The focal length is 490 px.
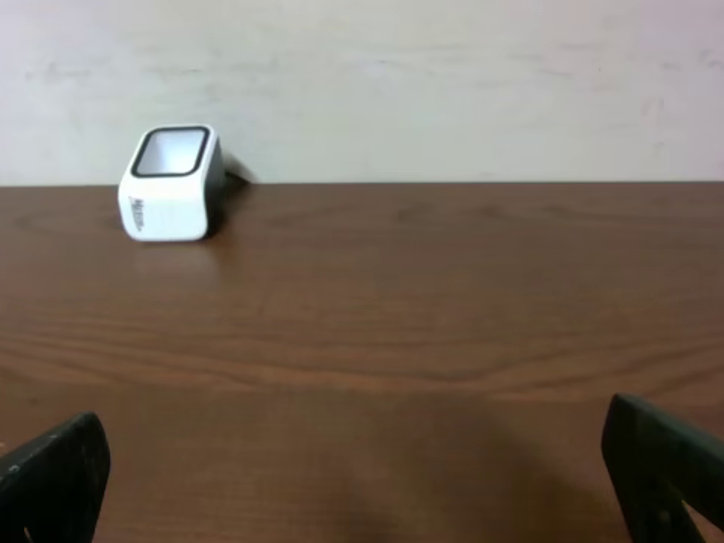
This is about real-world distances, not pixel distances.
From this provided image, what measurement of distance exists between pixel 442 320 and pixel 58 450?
31.3cm

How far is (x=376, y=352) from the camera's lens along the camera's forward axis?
0.345 meters

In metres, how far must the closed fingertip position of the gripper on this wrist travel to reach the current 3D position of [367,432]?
0.203

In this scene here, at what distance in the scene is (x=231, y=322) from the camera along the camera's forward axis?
1.244 ft

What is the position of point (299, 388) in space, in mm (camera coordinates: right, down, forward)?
(-41, 76, 319)

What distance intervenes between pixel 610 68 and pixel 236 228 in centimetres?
42.0

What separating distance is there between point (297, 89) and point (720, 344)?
45.1 centimetres

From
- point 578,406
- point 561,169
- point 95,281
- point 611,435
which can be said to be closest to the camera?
point 611,435

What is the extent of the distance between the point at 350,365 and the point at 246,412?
7.6cm

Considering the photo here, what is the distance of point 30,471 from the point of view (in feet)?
0.235

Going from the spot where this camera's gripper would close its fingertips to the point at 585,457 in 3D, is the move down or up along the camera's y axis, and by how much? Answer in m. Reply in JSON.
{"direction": "down", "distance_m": 0.067}

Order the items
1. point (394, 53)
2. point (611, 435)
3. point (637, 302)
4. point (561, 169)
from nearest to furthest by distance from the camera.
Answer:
point (611, 435), point (637, 302), point (394, 53), point (561, 169)

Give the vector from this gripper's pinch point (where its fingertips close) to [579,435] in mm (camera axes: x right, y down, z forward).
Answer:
(128, 59, 188)

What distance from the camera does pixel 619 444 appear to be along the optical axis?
0.298ft

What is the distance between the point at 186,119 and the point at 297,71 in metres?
0.147

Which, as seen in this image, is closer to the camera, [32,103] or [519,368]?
[519,368]

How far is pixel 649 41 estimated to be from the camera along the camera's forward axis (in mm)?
493

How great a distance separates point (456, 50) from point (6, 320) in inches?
19.21

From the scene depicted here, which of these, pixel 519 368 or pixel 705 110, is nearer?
pixel 519 368

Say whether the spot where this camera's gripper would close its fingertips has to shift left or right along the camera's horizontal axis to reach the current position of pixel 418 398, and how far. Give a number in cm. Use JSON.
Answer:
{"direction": "right", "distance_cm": 3.9}

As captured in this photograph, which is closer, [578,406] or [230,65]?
[578,406]

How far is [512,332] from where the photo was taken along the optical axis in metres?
0.358

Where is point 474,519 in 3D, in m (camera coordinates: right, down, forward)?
(0.055, 0.123, 0.243)

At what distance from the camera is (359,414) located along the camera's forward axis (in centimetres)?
30.0

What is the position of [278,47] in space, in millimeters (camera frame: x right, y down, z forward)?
(-90, -239, 518)

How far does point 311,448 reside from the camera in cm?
28.0

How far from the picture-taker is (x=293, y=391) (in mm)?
317
